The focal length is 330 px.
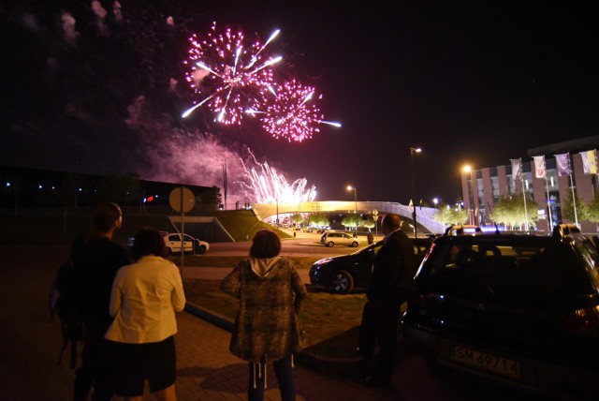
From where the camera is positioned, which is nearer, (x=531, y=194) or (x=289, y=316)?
(x=289, y=316)

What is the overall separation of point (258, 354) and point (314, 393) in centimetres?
141

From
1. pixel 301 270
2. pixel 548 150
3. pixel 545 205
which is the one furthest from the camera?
pixel 548 150

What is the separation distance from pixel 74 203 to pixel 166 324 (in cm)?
6220

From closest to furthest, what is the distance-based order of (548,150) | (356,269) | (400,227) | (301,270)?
(400,227) < (356,269) < (301,270) < (548,150)

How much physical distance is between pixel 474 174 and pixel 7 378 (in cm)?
6971

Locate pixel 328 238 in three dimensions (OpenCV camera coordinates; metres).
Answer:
(2.68, 3.55, 31.30)

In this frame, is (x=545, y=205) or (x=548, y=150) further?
(x=548, y=150)

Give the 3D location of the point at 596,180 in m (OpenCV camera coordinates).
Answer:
(41.03, -2.78, 46.09)

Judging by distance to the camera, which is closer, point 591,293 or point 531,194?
point 591,293

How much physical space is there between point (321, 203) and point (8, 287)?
69750 mm

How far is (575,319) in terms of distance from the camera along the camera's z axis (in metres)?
2.68

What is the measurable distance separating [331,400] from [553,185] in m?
62.2

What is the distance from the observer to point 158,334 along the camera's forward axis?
2506 millimetres

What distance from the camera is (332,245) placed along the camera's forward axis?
30859mm

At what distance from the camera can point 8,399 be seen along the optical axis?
11.1 ft

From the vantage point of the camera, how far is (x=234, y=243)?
36.0 m

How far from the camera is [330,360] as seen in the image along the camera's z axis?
13.3ft

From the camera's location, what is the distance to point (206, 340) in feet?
17.0

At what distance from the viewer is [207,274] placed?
1231 centimetres

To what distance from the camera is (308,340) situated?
482cm

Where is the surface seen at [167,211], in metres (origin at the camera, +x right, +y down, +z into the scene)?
(-18.66, 1.52, 47.03)

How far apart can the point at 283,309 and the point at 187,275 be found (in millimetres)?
10408
